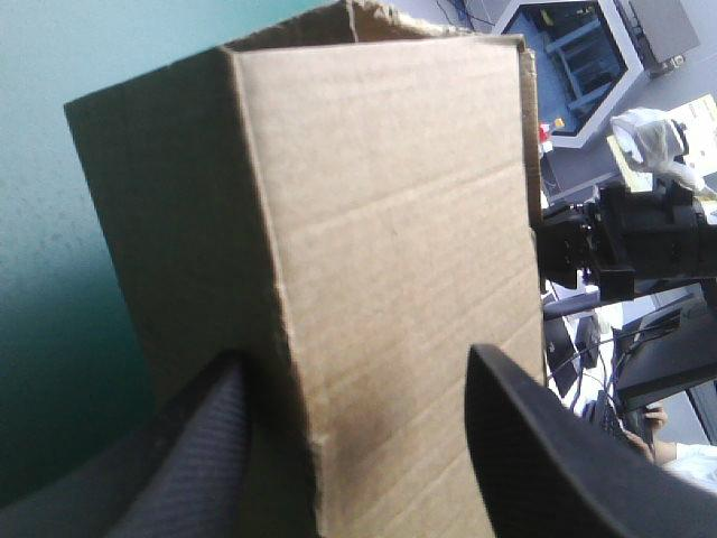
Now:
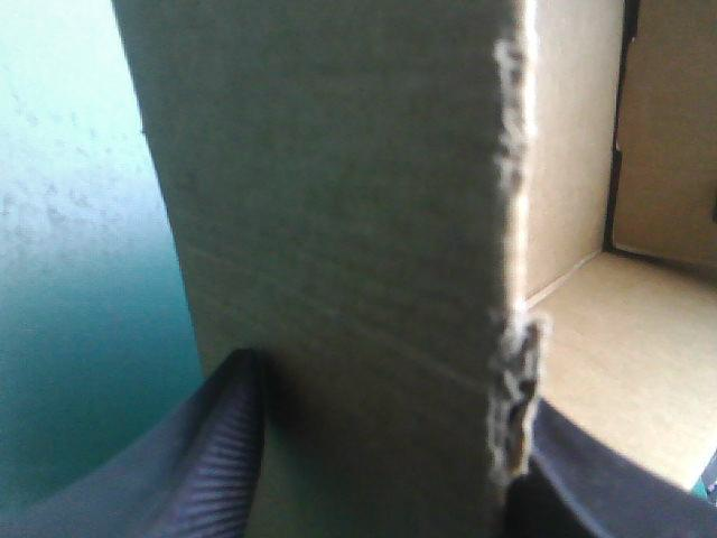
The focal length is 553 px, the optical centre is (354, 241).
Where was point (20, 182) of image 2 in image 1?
out of view
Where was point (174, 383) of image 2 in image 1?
[82, 411]
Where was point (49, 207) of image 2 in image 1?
out of view
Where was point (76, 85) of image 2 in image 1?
out of view
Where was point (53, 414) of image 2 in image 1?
out of view
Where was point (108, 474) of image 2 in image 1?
on the gripper
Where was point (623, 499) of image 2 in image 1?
on the gripper
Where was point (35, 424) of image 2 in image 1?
out of view
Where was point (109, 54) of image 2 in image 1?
out of view
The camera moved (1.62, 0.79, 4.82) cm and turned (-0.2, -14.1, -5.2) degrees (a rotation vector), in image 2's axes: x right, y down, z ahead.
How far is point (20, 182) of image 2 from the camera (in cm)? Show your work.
Match in image 1: out of view, so can't triangulate
Depth by eye ~ 27.8 cm
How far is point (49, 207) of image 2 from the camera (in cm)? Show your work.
Match in image 1: out of view, so can't triangulate
Depth by eye ~ 28.4 cm
